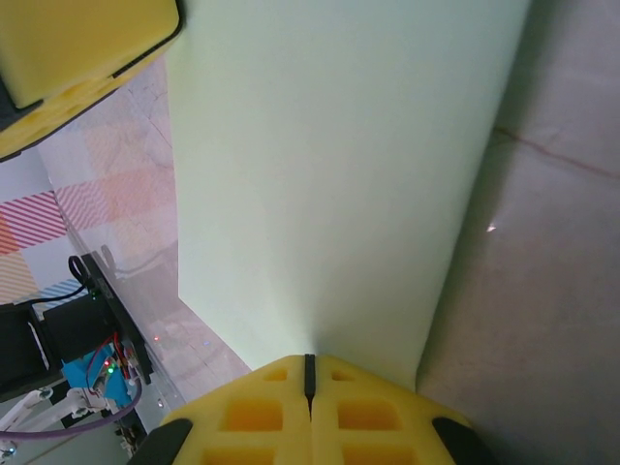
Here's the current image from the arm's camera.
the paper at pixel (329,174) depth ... 2.6 inches
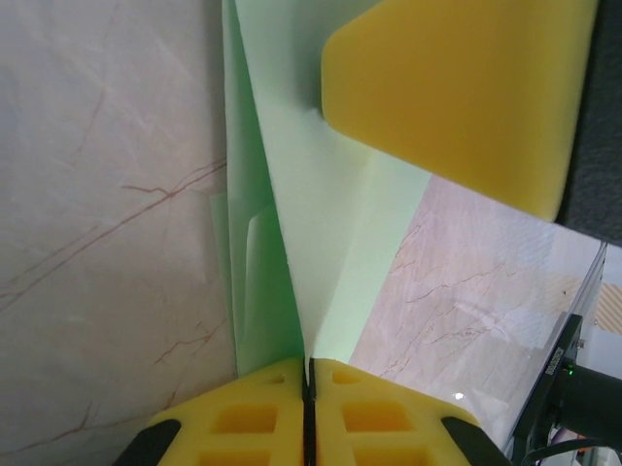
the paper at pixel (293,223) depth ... 3.4 inches
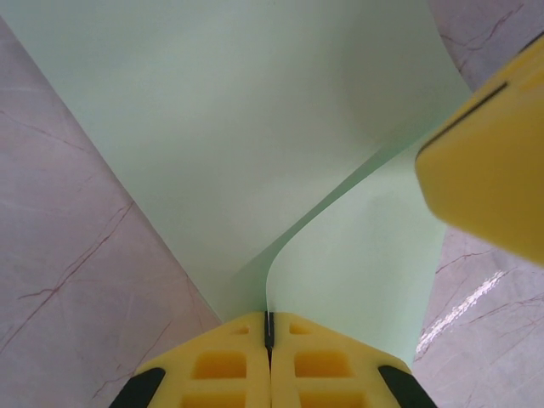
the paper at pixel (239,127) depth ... 3.4 inches
